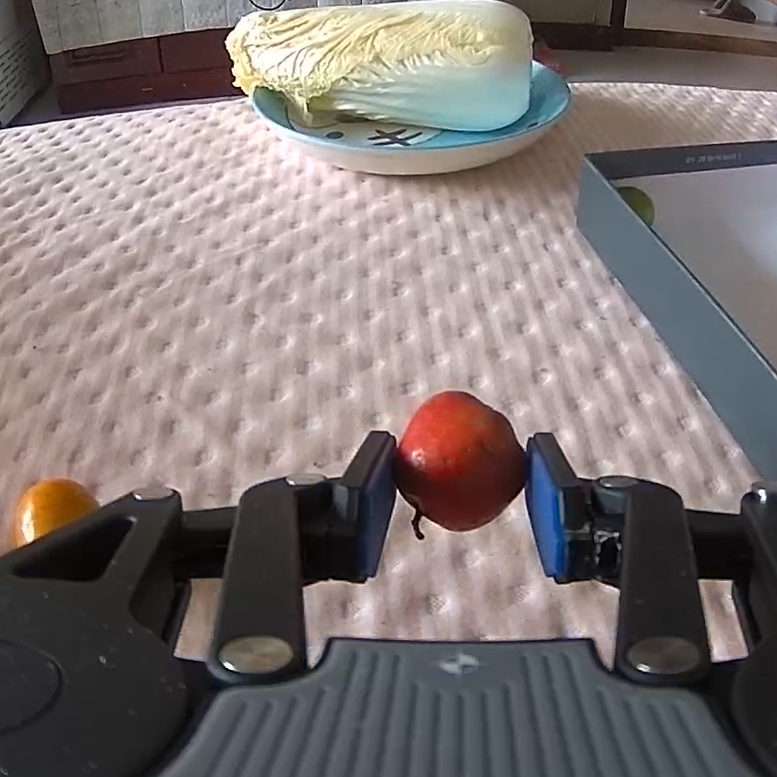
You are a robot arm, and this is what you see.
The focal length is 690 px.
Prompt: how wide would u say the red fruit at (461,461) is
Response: 2.7cm

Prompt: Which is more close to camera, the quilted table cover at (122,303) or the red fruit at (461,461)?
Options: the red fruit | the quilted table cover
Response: the red fruit

